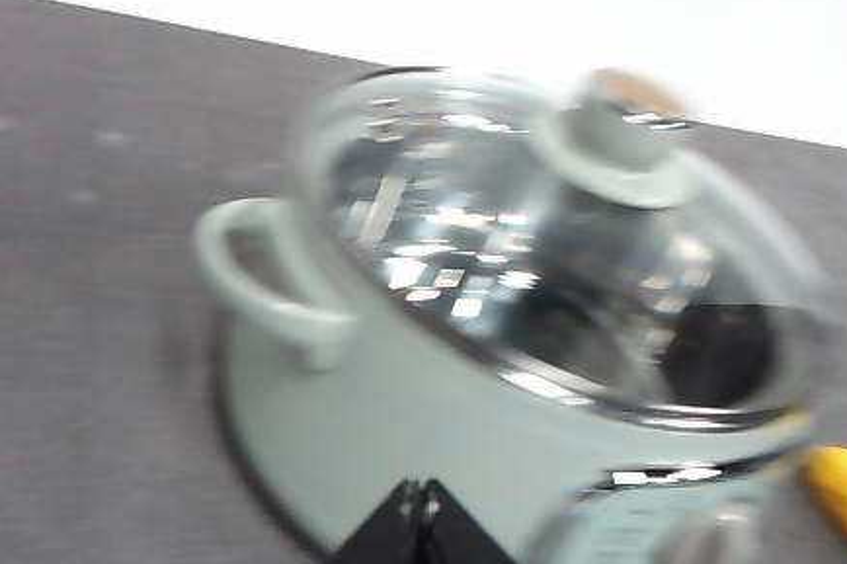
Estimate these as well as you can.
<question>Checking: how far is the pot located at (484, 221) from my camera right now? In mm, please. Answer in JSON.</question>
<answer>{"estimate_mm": 452}</answer>
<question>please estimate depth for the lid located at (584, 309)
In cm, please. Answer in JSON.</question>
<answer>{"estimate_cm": 47.3}</answer>
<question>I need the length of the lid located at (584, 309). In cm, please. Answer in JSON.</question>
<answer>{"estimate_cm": 22.8}</answer>
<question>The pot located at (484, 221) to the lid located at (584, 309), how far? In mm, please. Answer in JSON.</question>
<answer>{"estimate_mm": 74}</answer>
